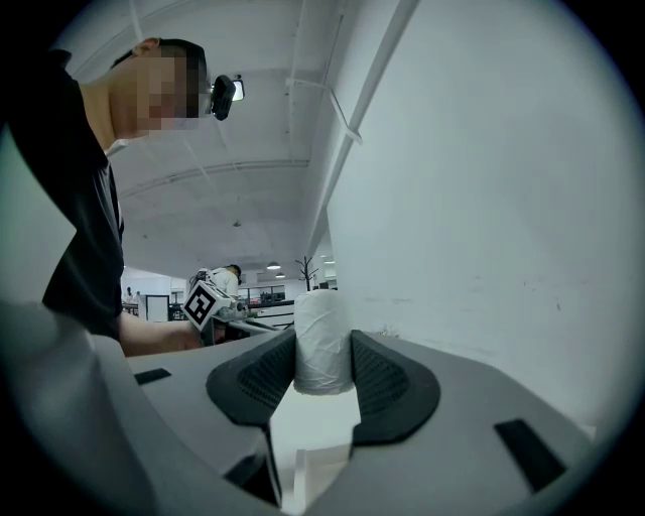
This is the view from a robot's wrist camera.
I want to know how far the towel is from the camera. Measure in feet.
I'd need a view that shows the towel, and this one doesn't.
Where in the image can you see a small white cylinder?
[323, 343]
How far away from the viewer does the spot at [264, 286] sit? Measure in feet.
That's 15.8 feet.
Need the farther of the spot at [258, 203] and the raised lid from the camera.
I can't tell, because I don't see any raised lid.
